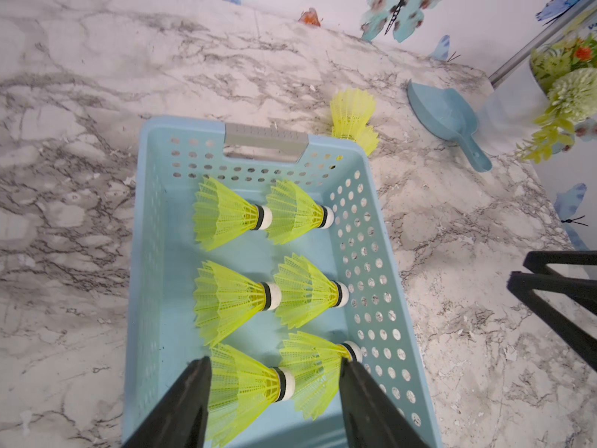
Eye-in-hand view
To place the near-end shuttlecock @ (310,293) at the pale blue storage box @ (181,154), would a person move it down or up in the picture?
Up.
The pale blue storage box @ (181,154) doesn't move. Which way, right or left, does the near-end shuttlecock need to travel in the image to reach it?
Left.
